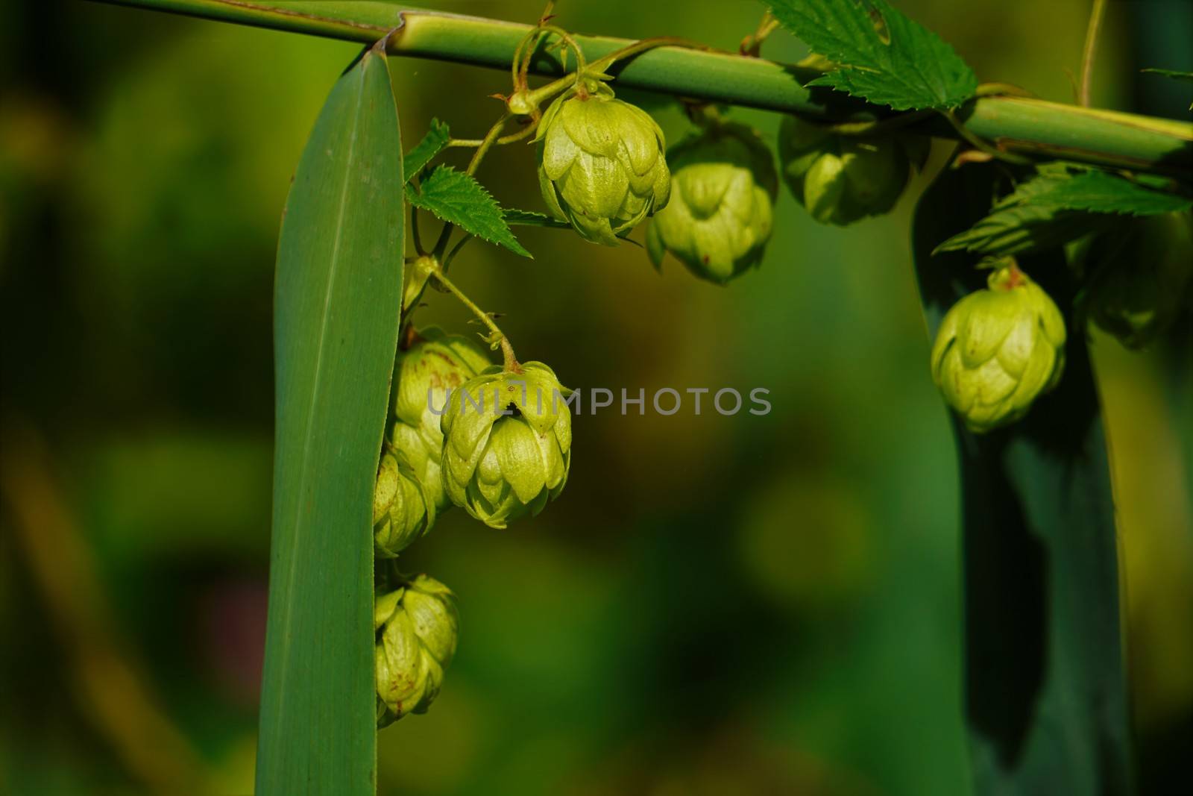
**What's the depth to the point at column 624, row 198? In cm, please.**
29.1 cm

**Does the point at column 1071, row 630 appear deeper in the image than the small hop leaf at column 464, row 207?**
yes

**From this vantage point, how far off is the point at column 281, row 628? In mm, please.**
288 mm

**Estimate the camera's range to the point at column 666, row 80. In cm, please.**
32.2 cm

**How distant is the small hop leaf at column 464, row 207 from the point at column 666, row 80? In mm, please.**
57 mm

